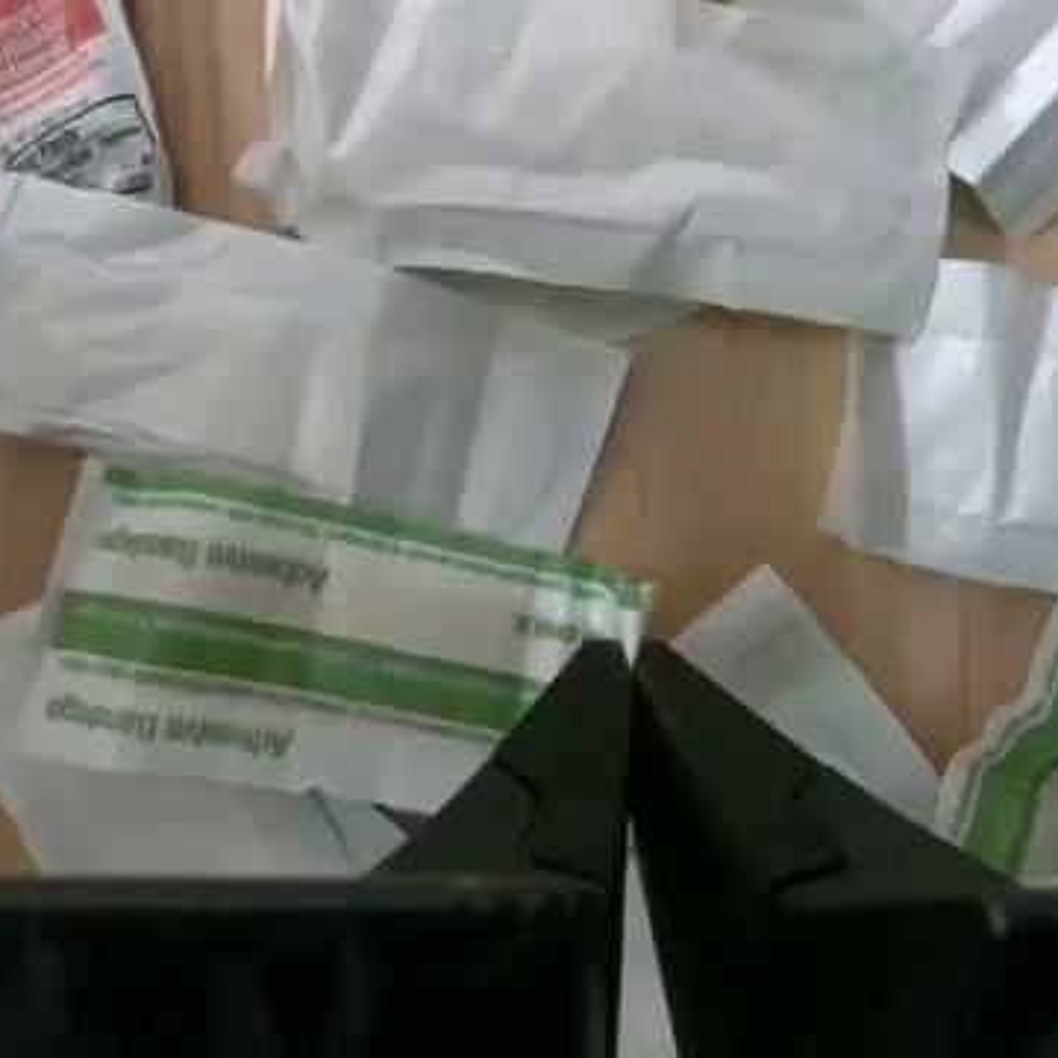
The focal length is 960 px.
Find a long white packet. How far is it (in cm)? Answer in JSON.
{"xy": [674, 148], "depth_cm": 10.5}
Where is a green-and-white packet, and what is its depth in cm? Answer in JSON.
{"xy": [310, 645], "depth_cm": 11.4}
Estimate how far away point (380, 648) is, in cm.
11.4
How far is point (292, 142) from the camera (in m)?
0.110
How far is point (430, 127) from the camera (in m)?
0.104
